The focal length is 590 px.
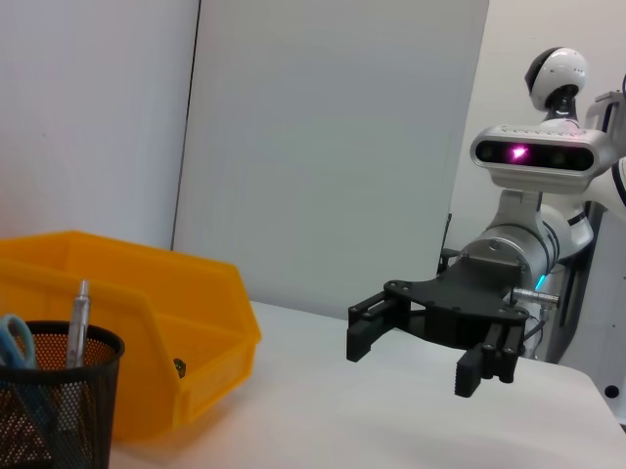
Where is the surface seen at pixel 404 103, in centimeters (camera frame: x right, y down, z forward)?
(13.5, -18.6, 82.7)

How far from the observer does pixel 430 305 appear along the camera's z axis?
385 millimetres

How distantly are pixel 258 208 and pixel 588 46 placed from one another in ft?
6.994

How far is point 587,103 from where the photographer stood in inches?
96.66

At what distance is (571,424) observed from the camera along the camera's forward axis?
0.601 m

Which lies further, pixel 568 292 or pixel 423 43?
pixel 568 292

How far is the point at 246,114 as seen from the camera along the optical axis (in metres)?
0.888

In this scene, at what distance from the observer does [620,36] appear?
243.6 cm

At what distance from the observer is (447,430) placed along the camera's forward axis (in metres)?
0.549

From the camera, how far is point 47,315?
451 millimetres

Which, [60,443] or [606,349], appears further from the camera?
[606,349]

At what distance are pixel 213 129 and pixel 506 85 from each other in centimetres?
200.6

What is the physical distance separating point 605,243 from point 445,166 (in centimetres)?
130.7

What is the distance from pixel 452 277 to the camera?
1.448 ft

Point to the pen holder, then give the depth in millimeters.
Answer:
(59, 392), 318 millimeters

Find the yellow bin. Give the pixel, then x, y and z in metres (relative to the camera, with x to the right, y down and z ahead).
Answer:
(148, 323), at (-0.111, 0.061, 0.418)

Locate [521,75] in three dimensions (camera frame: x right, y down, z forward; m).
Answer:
(0.915, -0.688, 2.557)

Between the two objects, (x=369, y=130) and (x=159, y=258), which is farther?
(x=369, y=130)

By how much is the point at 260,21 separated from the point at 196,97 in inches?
5.82
